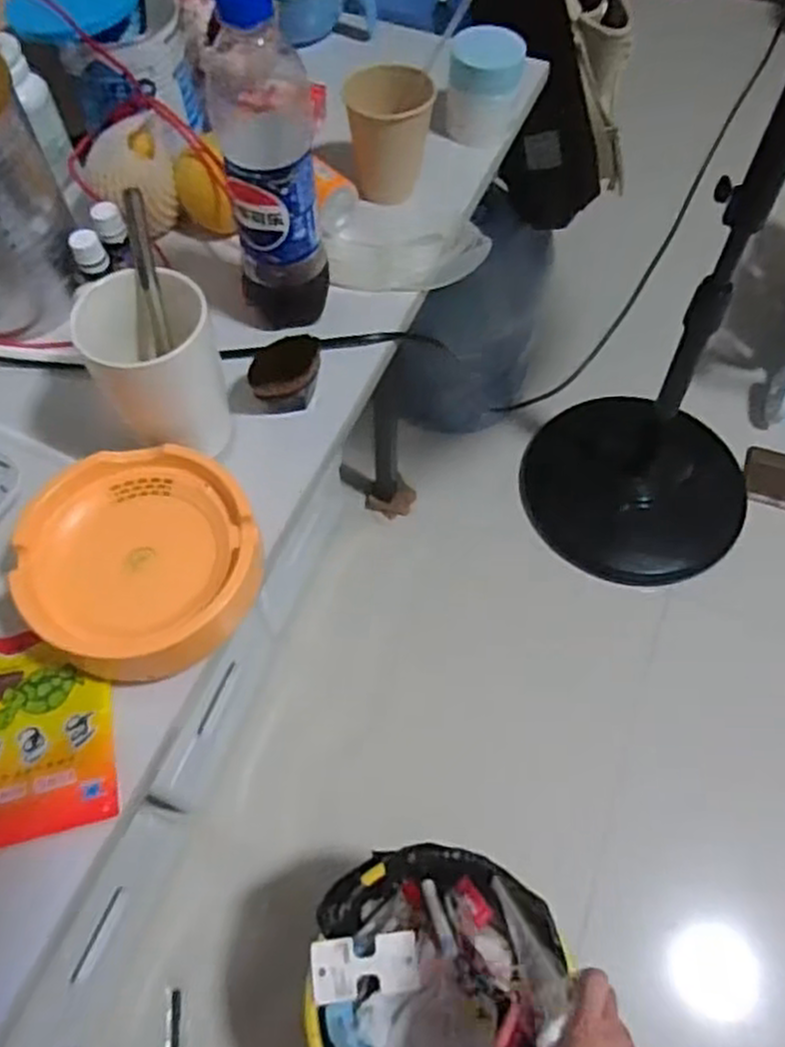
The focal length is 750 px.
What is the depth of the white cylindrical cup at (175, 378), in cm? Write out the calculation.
Opposite edges: (158, 268), (158, 444)
Real size: about 11.3 cm
Apparent size = 444 - 268 = 176 px
Depth = focal length * real size / apparent size = 750 * 11.3 / 176 = 48.2 cm
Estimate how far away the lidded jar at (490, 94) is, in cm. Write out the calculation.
Opposite edges: (490, 25), (481, 147)
Real size: about 10.9 cm
Apparent size = sqrt((490 - 481)^2 + (147 - 25)^2) = 122 px
Depth = focal length * real size / apparent size = 750 * 10.9 / 122 = 67.0 cm
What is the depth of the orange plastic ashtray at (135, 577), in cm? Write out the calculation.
Opposite edges: (9, 571), (263, 569)
Real size: about 15.5 cm
Apparent size = sqrt((263 - 9)^2 + (571 - 569)^2) = 254 px
Depth = focal length * real size / apparent size = 750 * 15.5 / 254 = 45.8 cm
